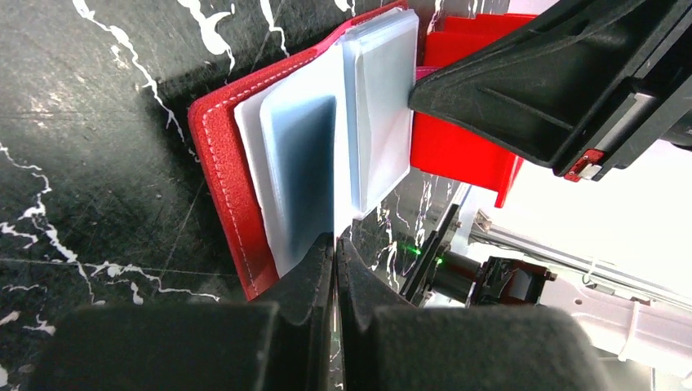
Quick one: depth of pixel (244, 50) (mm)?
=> Looks like 117 mm.
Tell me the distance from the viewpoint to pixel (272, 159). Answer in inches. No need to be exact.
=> The depth is 5 in.
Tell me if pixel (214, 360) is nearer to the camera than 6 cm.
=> Yes
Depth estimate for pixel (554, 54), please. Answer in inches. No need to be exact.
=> Its depth is about 6 in.
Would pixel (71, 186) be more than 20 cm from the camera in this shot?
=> No
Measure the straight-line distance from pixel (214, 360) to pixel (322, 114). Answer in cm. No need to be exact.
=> Somewhere around 12 cm.
